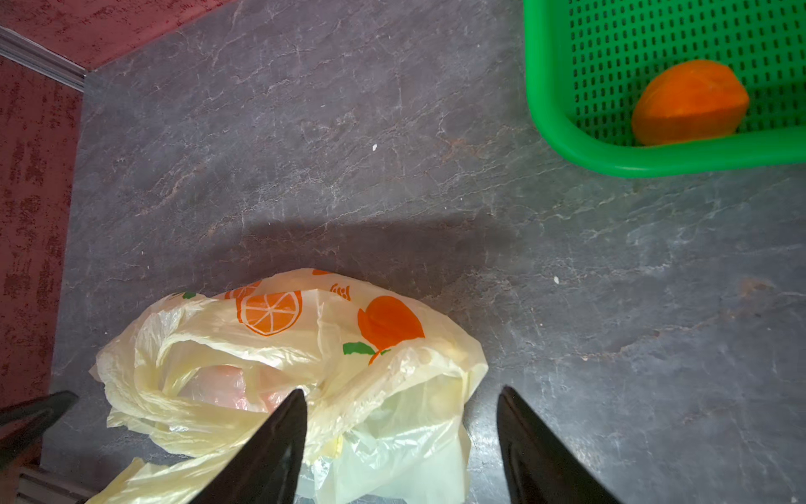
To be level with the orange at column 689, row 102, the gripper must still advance 15.2 cm.
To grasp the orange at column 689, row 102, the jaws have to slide right.
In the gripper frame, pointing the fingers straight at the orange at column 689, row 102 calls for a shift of 20.4 cm right and 8.2 cm up.
